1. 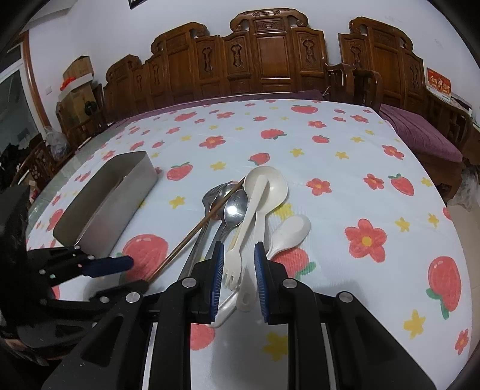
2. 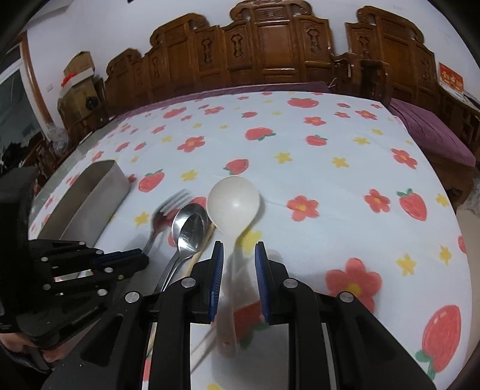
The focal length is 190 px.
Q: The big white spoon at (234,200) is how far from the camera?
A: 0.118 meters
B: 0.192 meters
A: B
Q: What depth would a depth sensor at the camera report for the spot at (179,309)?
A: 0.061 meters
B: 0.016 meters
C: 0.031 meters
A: A
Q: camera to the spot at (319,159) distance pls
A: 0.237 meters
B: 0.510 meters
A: A
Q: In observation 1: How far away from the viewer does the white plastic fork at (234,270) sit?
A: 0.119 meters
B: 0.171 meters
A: B
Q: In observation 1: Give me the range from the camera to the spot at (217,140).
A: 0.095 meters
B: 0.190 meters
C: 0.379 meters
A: C
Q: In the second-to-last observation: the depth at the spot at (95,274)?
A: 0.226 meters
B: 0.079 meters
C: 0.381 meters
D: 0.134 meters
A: D
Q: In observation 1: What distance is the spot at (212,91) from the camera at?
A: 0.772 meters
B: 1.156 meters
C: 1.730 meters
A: B
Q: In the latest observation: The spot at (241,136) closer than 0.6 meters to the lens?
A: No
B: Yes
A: B
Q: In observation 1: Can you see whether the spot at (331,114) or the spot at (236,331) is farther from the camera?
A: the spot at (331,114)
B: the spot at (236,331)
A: A
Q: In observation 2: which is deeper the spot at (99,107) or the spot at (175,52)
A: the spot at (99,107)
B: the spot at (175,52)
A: A
